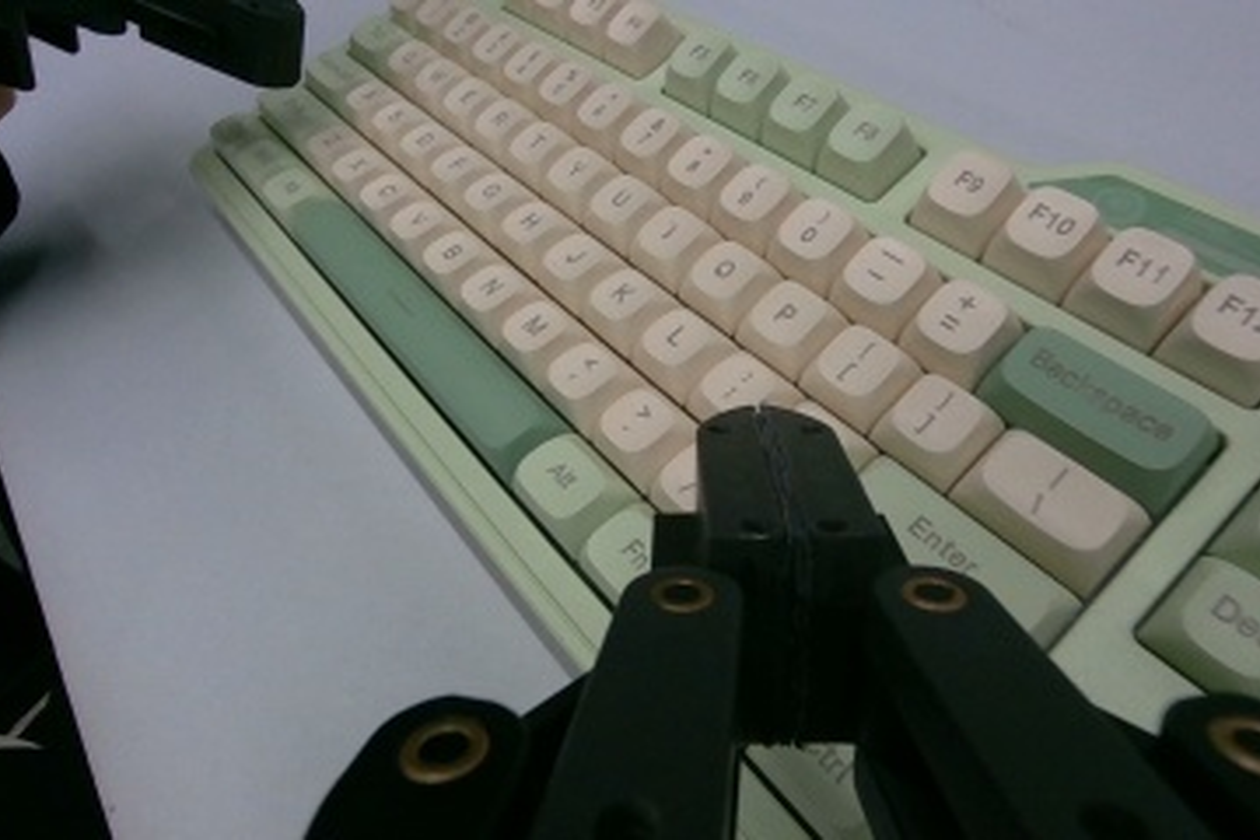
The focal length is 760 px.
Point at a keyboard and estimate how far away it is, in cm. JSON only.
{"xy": [603, 232], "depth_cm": 18.7}
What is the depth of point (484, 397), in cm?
16.6
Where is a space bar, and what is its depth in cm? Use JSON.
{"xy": [477, 393], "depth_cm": 16.7}
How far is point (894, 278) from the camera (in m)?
0.15
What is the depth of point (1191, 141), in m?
0.20
